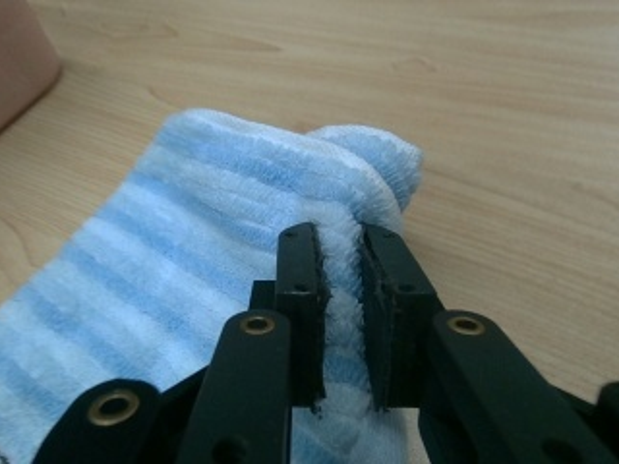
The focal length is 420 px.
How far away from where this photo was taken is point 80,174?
0.636 feet

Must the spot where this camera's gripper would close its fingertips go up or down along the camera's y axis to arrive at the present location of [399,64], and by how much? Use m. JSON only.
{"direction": "up", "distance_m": 0.090}

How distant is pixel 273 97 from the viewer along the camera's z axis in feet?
0.685

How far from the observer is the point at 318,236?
0.101m

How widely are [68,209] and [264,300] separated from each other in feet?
0.463

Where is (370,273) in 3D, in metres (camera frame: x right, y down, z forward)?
(0.013, 0.009, 0.087)

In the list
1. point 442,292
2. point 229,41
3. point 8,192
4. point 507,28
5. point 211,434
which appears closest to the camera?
point 211,434

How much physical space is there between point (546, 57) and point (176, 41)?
200 mm

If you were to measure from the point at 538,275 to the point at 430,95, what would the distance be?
97 millimetres

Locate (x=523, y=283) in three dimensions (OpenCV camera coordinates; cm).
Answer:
(7.1, 1.7, 14.0)

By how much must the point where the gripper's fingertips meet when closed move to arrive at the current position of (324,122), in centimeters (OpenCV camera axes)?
(0.1, -5.7, 8.1)

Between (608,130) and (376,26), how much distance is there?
5.00 inches

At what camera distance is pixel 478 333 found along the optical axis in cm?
6.7

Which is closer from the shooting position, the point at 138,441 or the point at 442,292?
the point at 138,441

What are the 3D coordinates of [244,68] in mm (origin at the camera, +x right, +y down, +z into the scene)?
(-35, -88, 225)

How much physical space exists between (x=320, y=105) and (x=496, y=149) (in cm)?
8.1

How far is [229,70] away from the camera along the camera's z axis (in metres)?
0.226

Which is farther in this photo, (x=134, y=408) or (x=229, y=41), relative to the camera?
(x=229, y=41)

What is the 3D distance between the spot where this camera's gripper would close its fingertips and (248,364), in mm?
56

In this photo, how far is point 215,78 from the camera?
0.223m

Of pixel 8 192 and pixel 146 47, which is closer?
pixel 8 192

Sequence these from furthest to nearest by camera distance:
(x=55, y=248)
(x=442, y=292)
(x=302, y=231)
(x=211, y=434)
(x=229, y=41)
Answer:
(x=229, y=41) > (x=55, y=248) > (x=442, y=292) > (x=302, y=231) > (x=211, y=434)

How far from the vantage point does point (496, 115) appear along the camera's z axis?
0.185 meters

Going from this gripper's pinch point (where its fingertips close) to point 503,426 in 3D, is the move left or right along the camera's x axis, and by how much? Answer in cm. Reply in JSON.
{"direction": "right", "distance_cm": 1.6}

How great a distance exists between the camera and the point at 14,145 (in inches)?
8.34

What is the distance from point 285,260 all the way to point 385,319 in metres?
0.024

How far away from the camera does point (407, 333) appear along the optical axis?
0.075 meters
